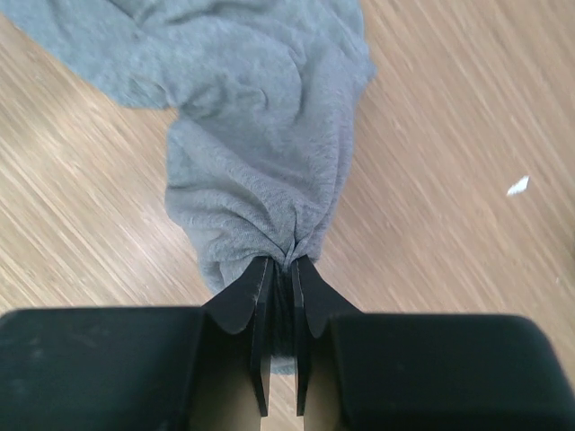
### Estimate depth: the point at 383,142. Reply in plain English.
Close to 0.350 m.

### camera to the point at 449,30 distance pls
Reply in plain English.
0.349 m from the camera.

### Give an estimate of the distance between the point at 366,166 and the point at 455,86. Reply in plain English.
Straight line: 0.124 m.

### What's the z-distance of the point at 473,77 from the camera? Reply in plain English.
The point at 473,77 sits about 0.357 m away.

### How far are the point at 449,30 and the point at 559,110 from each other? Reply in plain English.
roughly 0.149 m

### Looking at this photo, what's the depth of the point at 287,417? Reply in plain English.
Close to 0.361 m.

